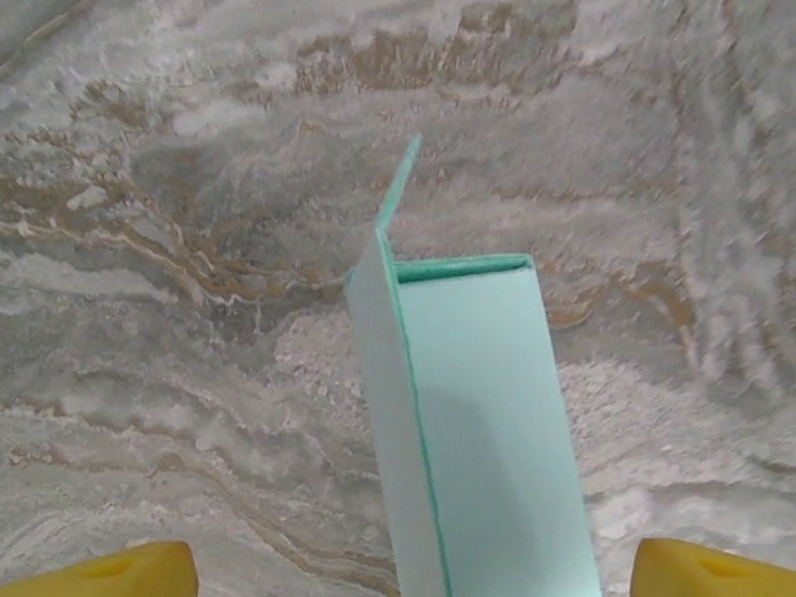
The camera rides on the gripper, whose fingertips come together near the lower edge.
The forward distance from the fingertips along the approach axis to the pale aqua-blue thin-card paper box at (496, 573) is 0.018 m.
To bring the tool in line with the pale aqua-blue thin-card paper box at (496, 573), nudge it right.
